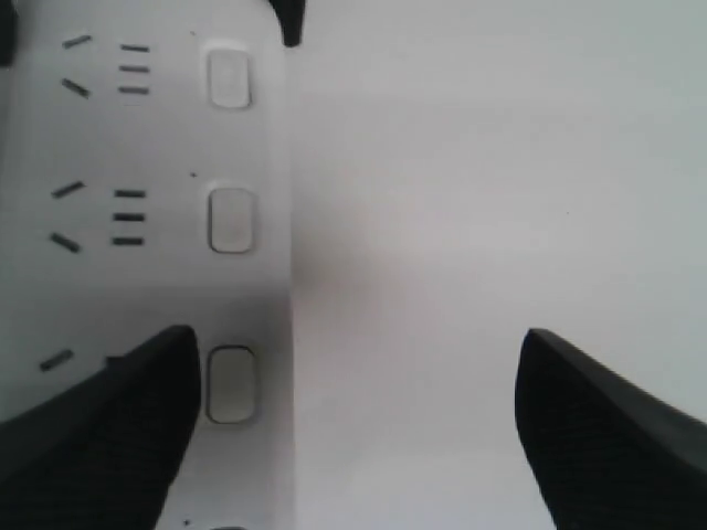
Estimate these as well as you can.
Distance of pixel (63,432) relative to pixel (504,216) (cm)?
15.6cm

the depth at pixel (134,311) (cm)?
13.4cm

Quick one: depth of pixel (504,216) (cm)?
19.3cm

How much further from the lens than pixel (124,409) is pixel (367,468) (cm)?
8.2cm

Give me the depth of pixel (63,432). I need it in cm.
7.3cm

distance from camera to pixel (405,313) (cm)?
17.7cm

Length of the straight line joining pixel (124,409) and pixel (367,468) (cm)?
10.0cm

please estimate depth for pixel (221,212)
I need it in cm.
14.5cm

